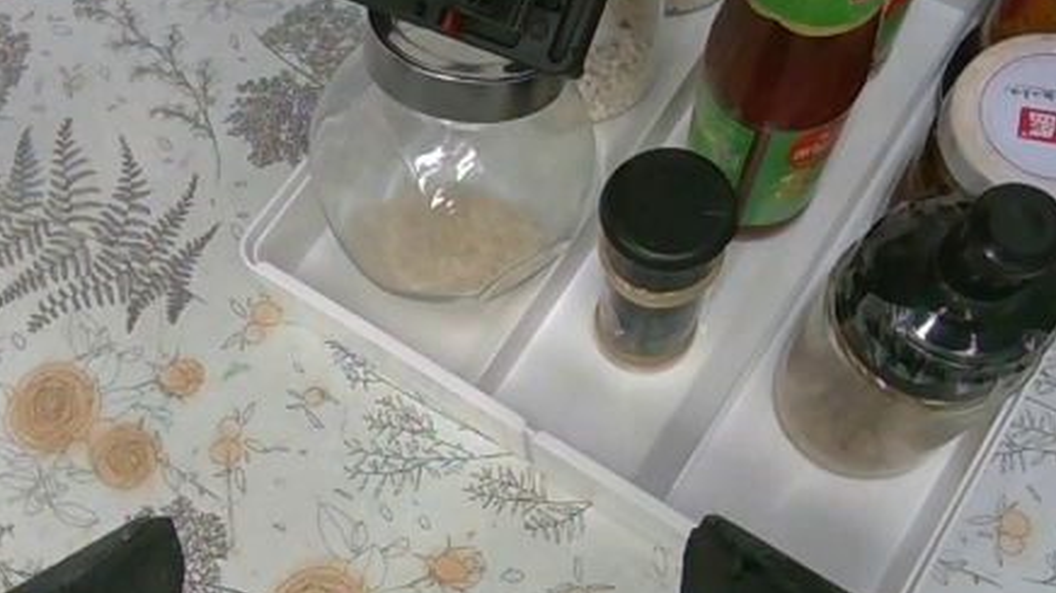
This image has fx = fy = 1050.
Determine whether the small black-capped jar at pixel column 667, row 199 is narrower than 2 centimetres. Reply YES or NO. NO
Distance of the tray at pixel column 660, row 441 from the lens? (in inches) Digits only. 15.8
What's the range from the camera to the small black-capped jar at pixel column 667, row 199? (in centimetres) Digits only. 31.4
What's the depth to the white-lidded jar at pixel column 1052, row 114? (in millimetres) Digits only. 318
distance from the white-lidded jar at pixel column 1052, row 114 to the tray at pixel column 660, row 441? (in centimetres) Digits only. 16.8
